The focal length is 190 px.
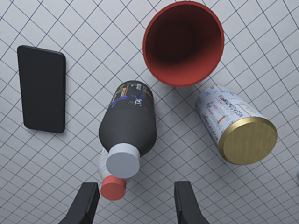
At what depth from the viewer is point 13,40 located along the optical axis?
0.27 m

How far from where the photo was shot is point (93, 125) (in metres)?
0.34

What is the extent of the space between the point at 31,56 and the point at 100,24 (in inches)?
4.42

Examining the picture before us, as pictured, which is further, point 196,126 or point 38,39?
point 196,126

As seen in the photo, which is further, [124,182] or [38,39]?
[38,39]

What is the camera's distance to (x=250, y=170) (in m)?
0.39

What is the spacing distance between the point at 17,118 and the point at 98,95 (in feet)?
0.50

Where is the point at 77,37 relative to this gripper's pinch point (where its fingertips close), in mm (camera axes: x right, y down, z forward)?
(-95, -162, 143)

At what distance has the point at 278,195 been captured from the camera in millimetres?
417

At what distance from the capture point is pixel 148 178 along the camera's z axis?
1.281 feet

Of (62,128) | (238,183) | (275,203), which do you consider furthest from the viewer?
(275,203)

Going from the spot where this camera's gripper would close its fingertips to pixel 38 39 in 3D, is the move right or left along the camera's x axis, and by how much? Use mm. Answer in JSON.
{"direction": "left", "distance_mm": 153}

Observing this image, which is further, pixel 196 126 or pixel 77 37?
pixel 196 126

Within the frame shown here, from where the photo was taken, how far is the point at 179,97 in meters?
0.32

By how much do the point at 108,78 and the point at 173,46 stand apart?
4.40 inches

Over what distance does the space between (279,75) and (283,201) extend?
307mm

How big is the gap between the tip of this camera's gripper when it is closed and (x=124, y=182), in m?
0.11

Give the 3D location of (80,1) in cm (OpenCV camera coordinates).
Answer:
(-9.3, -15.0, 25.4)

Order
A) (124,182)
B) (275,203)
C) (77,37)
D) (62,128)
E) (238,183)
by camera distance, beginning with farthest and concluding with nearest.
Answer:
(275,203) → (238,183) → (62,128) → (77,37) → (124,182)

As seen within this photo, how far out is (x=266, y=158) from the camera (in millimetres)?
373

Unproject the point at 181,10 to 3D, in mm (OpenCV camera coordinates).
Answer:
(36, -112, 206)

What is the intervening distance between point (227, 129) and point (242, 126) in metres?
0.01

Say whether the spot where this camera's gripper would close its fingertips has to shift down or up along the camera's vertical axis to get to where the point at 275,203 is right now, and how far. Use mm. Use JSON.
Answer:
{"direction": "down", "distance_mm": 156}

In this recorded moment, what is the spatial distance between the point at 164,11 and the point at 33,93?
240 millimetres

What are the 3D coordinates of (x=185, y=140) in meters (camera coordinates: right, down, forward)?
(0.067, 0.053, 0.351)

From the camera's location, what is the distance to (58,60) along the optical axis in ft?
0.91

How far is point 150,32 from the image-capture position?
0.21m
